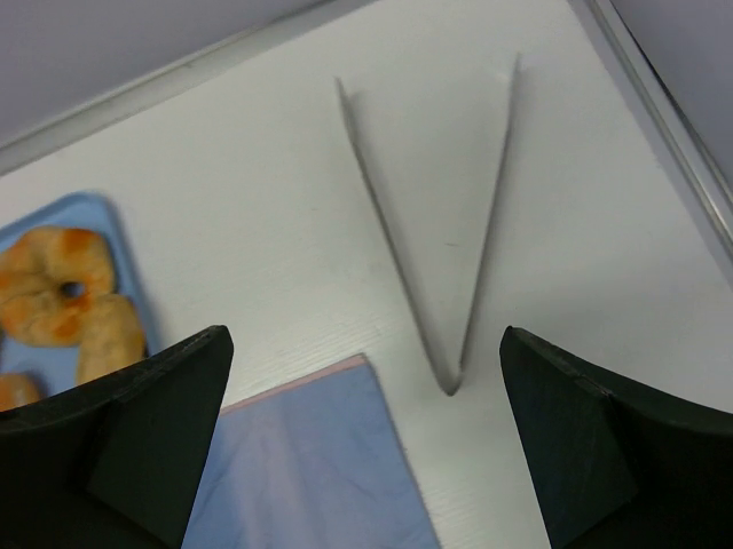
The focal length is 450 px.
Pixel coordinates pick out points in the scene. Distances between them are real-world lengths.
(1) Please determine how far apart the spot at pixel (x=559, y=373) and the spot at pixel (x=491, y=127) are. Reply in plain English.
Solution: Straight line: 32.3 cm.
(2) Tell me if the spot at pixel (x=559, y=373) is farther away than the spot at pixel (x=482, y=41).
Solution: no
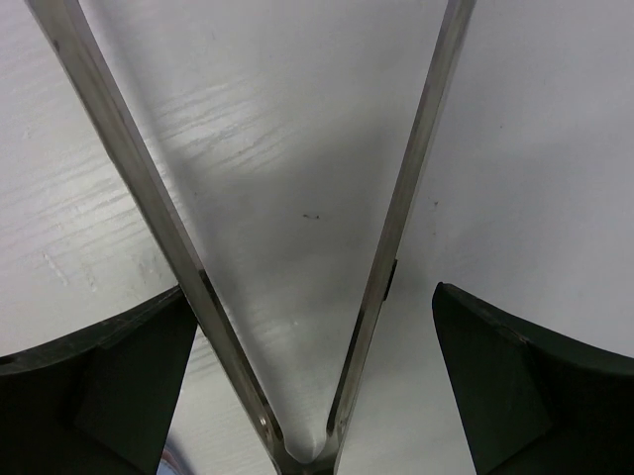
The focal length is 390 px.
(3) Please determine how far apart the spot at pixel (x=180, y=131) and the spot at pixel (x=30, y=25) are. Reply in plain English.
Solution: Straight line: 5.5 cm.
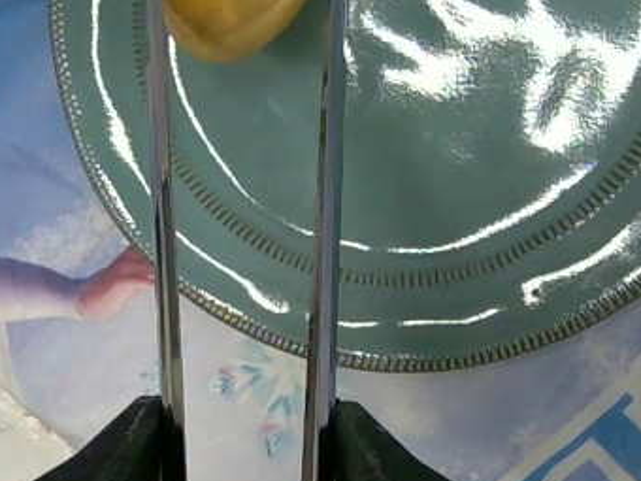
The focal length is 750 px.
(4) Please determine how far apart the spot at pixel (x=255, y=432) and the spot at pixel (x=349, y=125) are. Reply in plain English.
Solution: Straight line: 11.5 cm.
